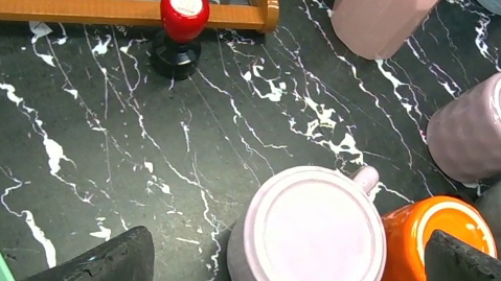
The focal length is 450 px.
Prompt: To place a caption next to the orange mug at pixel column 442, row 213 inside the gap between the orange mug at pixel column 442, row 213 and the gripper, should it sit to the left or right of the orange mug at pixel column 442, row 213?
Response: left

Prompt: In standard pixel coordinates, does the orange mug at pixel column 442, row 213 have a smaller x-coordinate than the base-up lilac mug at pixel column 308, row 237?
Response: no

